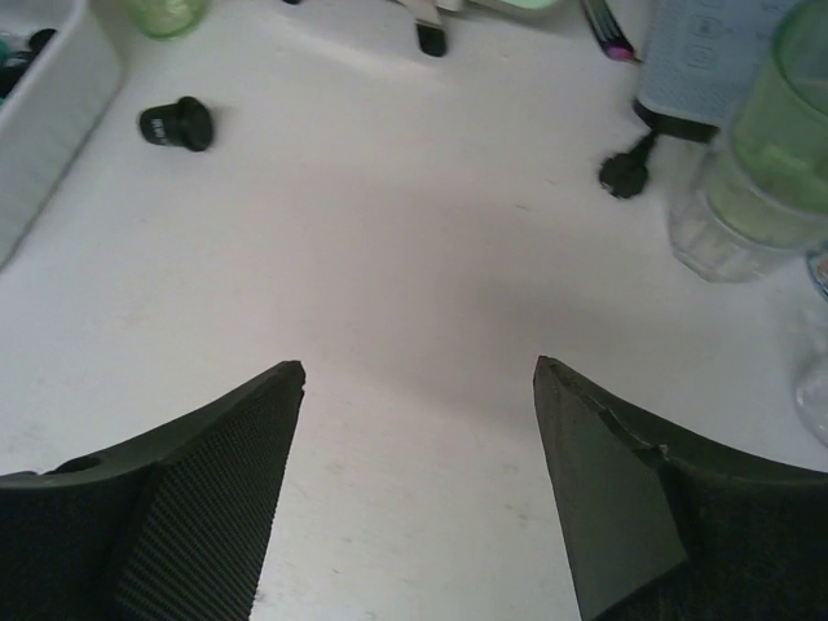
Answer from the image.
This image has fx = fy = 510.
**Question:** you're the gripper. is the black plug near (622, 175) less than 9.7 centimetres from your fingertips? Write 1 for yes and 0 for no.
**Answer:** 0

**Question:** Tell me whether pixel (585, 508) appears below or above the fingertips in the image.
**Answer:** below

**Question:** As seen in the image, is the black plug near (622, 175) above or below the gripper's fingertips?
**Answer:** above

